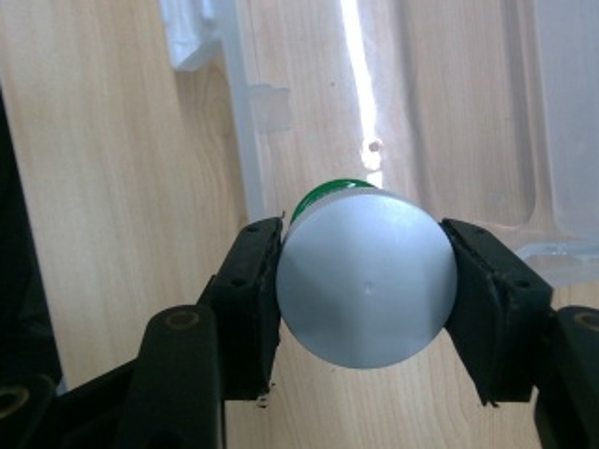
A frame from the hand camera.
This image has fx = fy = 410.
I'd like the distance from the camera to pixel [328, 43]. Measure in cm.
25.9 centimetres
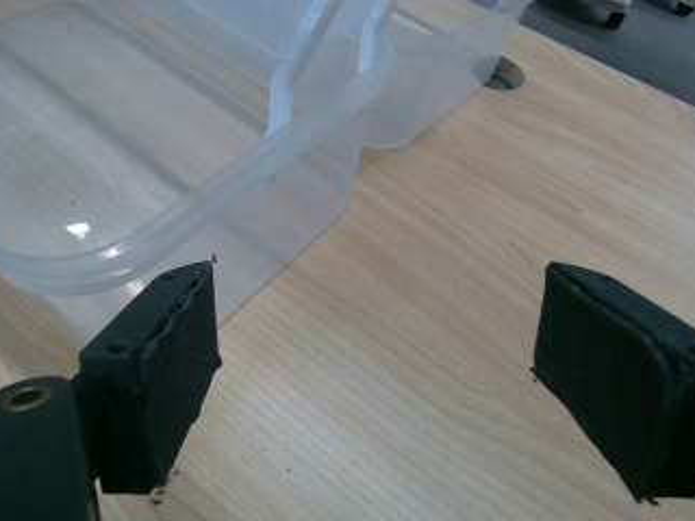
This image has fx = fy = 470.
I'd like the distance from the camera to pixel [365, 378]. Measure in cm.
23.3 centimetres
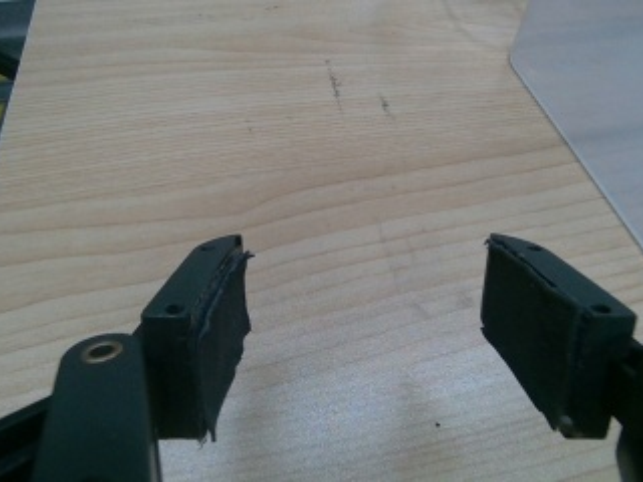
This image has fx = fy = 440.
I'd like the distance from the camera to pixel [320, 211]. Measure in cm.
17.1 centimetres
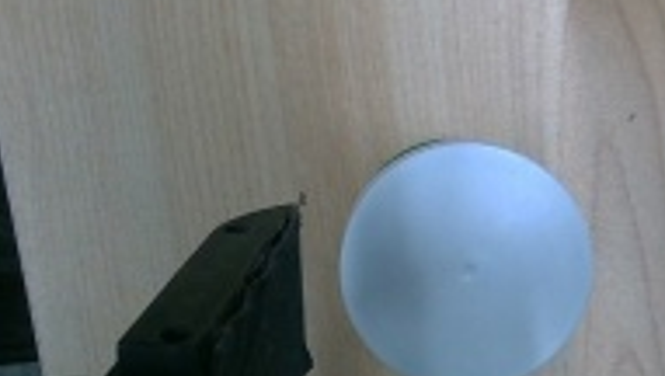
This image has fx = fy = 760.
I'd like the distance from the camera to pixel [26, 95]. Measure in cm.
17.8 centimetres
